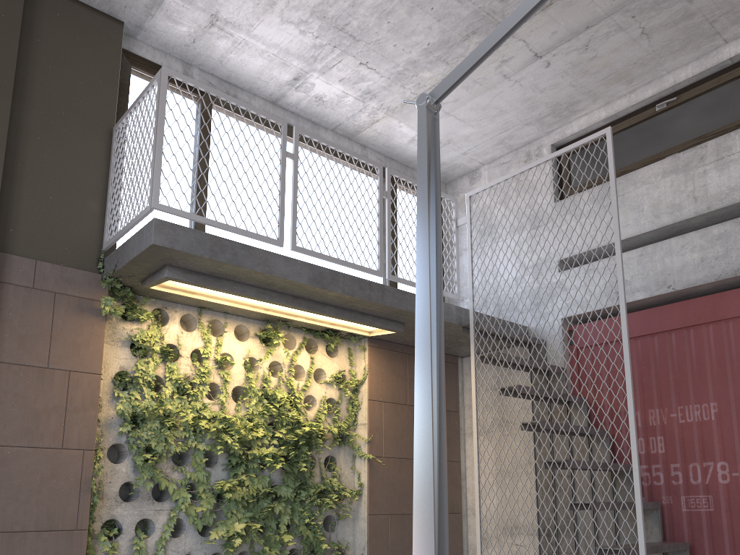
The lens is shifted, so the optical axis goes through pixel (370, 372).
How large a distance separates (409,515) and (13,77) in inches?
176

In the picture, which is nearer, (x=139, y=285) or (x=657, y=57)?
(x=139, y=285)

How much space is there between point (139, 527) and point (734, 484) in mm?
4317

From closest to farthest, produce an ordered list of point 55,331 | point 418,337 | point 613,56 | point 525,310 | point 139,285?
point 418,337 < point 55,331 < point 139,285 < point 613,56 < point 525,310

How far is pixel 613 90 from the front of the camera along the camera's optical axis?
217 inches

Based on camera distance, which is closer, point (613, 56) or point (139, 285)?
point (139, 285)

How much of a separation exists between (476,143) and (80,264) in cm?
398

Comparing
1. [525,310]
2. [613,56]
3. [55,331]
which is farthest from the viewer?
[525,310]

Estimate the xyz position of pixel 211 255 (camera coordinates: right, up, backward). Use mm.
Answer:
(-980, 726, -3916)

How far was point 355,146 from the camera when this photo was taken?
6.29 meters

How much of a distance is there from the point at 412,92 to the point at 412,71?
0.88 ft

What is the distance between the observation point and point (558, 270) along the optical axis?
587 cm

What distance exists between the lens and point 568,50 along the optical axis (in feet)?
16.5

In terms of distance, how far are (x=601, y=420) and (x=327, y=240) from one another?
294cm

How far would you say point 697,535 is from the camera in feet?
15.6

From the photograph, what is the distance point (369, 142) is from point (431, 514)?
5.47 meters

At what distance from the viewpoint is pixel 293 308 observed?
15.3 feet

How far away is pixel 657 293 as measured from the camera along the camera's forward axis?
16.8 ft

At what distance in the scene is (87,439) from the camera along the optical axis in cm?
410

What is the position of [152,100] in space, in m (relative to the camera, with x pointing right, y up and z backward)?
(-1.37, 1.72, -4.00)

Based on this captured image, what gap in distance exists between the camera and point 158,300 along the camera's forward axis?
4701 mm

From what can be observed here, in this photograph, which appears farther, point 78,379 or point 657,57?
point 657,57

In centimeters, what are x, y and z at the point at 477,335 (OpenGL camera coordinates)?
(93, 32, -550)
